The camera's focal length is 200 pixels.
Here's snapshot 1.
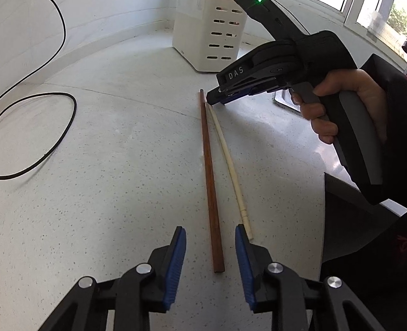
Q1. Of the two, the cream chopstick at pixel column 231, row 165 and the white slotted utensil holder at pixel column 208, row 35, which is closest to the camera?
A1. Measured from the camera, the closer of the cream chopstick at pixel column 231, row 165 and the white slotted utensil holder at pixel column 208, row 35 is the cream chopstick.

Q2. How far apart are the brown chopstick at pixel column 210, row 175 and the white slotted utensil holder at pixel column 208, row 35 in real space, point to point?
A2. The 3D distance between the brown chopstick at pixel column 210, row 175 and the white slotted utensil holder at pixel column 208, row 35 comes to 25.1 cm.

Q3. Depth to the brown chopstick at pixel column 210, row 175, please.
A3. In this image, the depth of the brown chopstick at pixel column 210, row 175 is roughly 18.4 cm.

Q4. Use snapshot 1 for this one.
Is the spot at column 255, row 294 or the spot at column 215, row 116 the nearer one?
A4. Of the spot at column 215, row 116 and the spot at column 255, row 294, the one nearer the lens is the spot at column 255, row 294.

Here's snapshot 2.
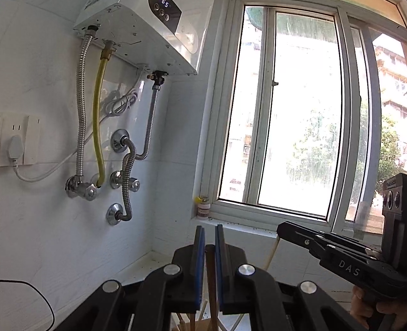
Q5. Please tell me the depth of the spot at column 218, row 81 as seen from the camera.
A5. The distance between the lens and the spot at column 218, row 81 is 70.2 cm.

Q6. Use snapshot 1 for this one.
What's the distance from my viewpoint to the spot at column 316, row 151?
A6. The spot at column 316, row 151 has a depth from the camera of 24.1 cm.

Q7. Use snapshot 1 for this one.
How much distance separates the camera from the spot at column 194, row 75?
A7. The photo places the spot at column 194, row 75 at a depth of 33.3 cm.

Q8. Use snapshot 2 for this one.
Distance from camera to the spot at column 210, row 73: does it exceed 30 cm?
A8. yes

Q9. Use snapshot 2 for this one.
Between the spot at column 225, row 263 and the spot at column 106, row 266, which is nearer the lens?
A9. Of the spot at column 225, row 263 and the spot at column 106, row 266, the one nearer the lens is the spot at column 225, row 263.

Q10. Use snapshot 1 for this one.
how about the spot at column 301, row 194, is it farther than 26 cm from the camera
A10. no

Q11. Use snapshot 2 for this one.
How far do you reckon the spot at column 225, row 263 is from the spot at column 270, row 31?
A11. Measured point to point, the spot at column 225, row 263 and the spot at column 270, row 31 are 92.7 cm apart.

